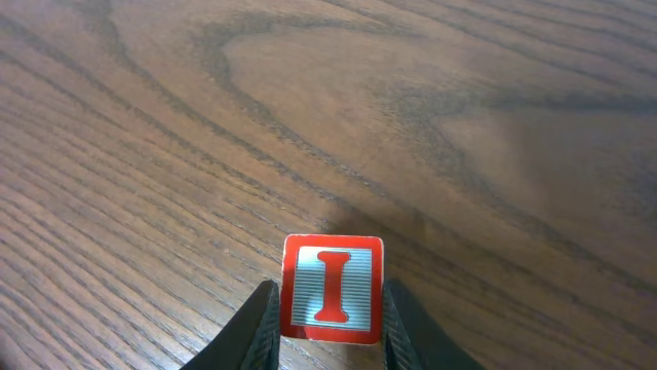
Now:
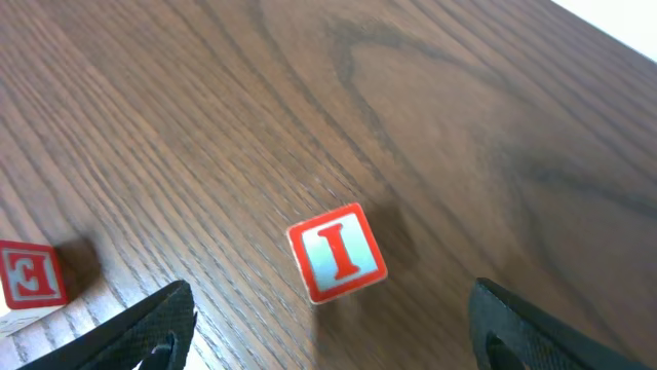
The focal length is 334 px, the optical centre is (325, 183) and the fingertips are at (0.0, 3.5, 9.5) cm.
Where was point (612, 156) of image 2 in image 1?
[525, 61]
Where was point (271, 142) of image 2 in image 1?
[163, 174]
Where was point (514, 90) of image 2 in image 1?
[402, 30]
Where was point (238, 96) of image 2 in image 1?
[119, 138]
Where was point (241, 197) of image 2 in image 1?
[145, 244]
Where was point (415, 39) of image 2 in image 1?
[285, 16]
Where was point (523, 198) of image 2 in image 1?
[444, 138]
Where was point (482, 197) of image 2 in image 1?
[401, 152]
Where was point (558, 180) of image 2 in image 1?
[476, 106]
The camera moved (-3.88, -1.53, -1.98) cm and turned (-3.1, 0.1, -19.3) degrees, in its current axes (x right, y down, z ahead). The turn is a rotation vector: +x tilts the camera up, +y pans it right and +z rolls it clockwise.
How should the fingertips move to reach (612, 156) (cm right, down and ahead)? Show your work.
Same point in image 1: (525, 61)
Lens distortion: small
With the camera's turn undone = (525, 61) rotated by (3.1, -0.1, 19.3) degrees = (560, 115)
Disparity in x = 560 − 612 = -52 px
Pixels from centre = 560 − 325 = 235 px
Depth = (focal length × move right − pixels from centre × move ahead) / disparity = (334 × (-3.88) − 235 × (-1.98)) / (-52) = (-1295.92 − (-465.3)) / (-52) = -830.62 / (-52) = 16.0 cm
Right of the camera ≈ 13.9 cm
Down from the camera ≈ -1.3 cm
From the fingertips = (right, down, depth) − fingertips = (13.9, -1.3, 16.0) − (0.0, 3.5, 9.5) = (13.9, -4.8, 6.5) cm
Would the fingertips close on that exact spot? no
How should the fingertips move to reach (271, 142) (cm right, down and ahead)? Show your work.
Same point in image 1: (163, 174)
Lens distortion: small
With the camera's turn undone = (163, 174) rotated by (3.1, -0.1, 19.3) degrees = (176, 103)
Disparity in x = 176 − 271 = -95 px
Pixels from centre = 176 − 325 = -149 px
Depth = (focal length × move right − pixels from centre × move ahead) / disparity = (334 × (-3.88) − (-149) × (-1.98)) / (-95) = (-1295.92 − 295.02) / (-95) = -1590.94 / (-95) = 16.7 cm
Right of the camera = (x − centre x) × depth / focal length = (271 − 325) × 16.7 / 334 = -2.7 cm
Down from the camera = (y − centre y) × depth / focal length = (142 − 183) × 16.7 / 334 = -2.0 cm
From the fingertips = (right, down, depth) − fingertips = (-2.7, -2.0, 16.7) − (0.0, 3.5, 9.5) = (-2.7, -5.5, 7.2) cm
Would the fingertips close on that exact spot? no
